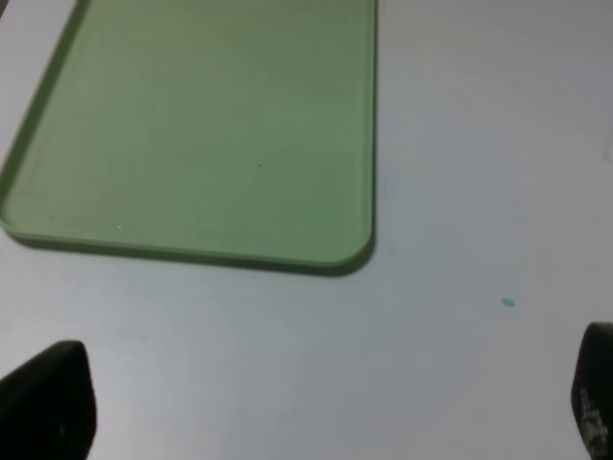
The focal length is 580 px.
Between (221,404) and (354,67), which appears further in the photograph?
(354,67)

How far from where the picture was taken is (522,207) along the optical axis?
1.408 feet

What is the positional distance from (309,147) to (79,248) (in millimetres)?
179

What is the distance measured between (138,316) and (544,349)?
25.9cm

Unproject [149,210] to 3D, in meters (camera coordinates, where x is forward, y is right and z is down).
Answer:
(0.408, -0.105, -0.013)

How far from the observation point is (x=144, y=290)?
382mm

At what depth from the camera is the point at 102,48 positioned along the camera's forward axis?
48.7 centimetres

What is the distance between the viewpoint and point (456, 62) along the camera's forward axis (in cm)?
50.5

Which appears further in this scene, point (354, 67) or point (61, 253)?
point (354, 67)

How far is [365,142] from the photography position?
44.7 centimetres

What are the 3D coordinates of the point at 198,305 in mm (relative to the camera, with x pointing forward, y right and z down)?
(379, -66, 49)

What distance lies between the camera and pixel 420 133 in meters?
0.463

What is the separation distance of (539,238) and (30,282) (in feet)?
1.139

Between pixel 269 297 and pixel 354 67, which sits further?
pixel 354 67

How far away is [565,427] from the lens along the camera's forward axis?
1.147 ft

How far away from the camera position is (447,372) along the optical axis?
0.364 metres

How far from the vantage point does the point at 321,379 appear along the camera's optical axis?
35.7 cm

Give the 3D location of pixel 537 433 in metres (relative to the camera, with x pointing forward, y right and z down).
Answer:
(0.347, 0.140, 0.120)

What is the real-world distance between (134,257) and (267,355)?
11.3cm

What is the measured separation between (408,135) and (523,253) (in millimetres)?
126

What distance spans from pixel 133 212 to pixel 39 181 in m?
0.073
